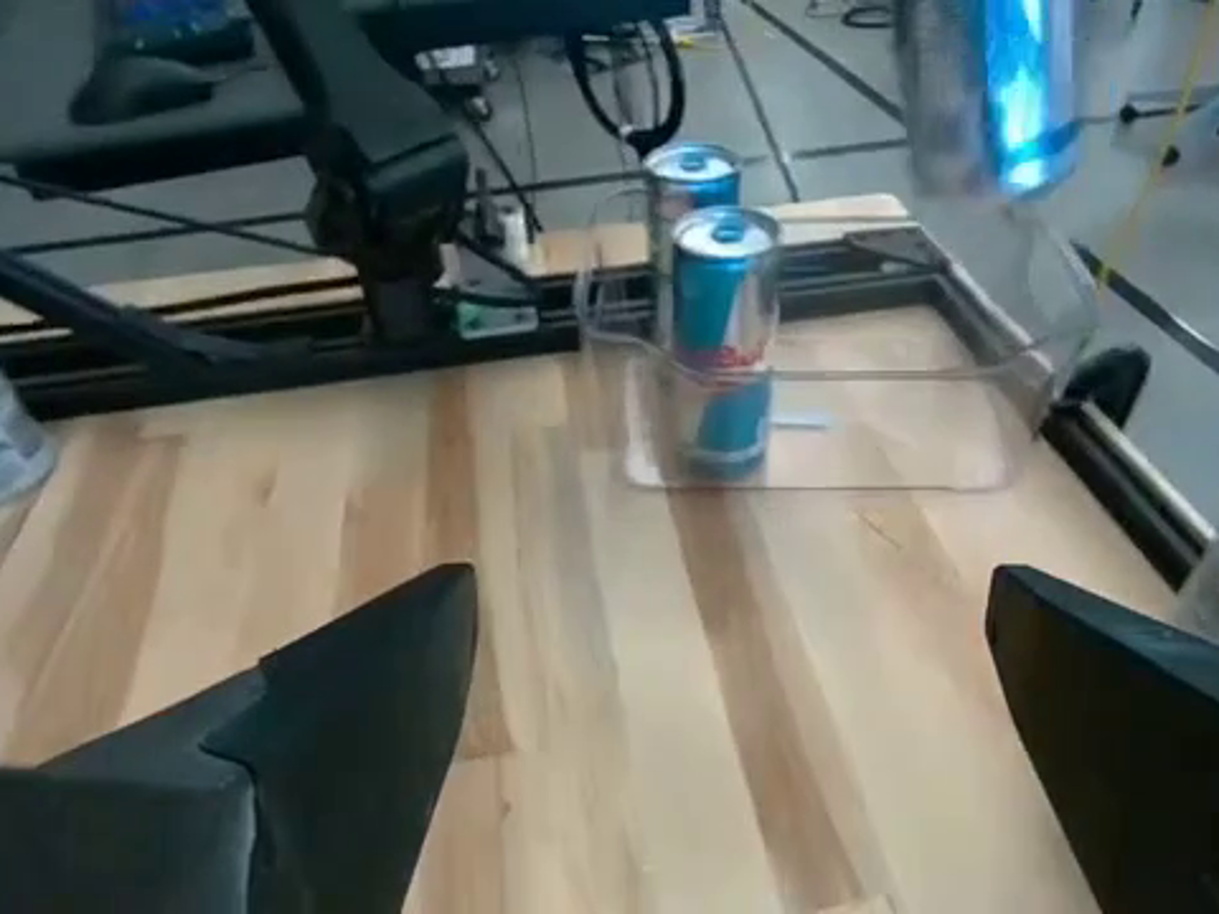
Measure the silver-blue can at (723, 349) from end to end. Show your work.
Physical size ≈ 14.1 cm
Edge pixels: (719, 476), (728, 207)
Apparent size = √((728 − 719)² + (476 − 207)²) = 269 px
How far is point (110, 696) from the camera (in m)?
0.369
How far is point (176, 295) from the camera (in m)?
0.625
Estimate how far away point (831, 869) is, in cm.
30.4
